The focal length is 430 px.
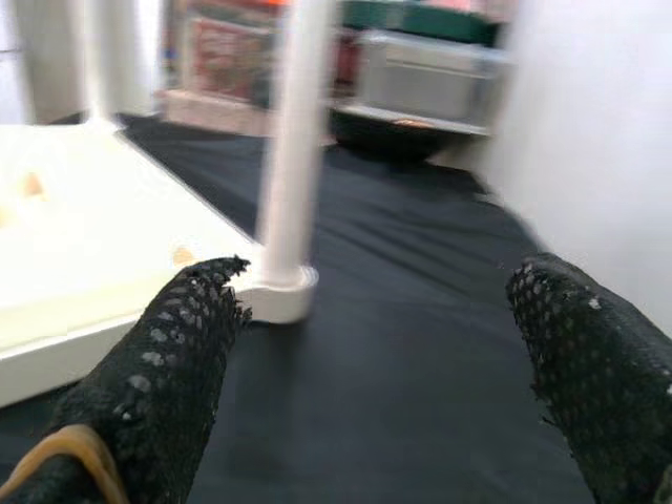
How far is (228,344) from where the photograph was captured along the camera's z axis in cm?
8.9

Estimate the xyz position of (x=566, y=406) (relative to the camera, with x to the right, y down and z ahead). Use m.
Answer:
(0.042, 0.029, 0.077)

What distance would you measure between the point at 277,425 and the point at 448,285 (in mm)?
270

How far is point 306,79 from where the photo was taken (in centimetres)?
27.8

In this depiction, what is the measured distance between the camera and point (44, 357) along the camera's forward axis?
0.252 meters

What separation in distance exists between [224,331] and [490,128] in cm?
89.8

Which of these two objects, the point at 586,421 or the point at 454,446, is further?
the point at 454,446

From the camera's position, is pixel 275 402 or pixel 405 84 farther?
pixel 405 84

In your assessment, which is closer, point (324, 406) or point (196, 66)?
point (324, 406)

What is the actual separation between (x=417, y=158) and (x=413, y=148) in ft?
0.100

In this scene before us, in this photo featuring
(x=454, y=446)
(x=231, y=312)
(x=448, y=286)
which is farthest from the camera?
(x=448, y=286)

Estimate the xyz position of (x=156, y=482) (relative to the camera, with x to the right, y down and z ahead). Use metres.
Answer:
(-0.026, 0.034, 0.061)

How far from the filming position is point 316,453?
25.9cm

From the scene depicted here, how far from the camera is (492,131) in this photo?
86.5cm

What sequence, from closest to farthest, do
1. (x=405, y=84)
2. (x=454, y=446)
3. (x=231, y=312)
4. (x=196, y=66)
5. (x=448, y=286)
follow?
1. (x=231, y=312)
2. (x=454, y=446)
3. (x=448, y=286)
4. (x=405, y=84)
5. (x=196, y=66)

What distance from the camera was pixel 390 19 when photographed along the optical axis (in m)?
0.839

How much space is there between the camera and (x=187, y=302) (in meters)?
0.075

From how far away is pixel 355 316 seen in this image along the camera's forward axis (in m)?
0.394

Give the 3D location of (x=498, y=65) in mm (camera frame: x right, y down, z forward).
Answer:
(317, -354, 826)

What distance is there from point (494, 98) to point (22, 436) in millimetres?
892

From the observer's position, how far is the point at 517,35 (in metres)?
0.824

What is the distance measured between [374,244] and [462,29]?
55.2 centimetres

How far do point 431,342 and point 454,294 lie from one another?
0.320 feet
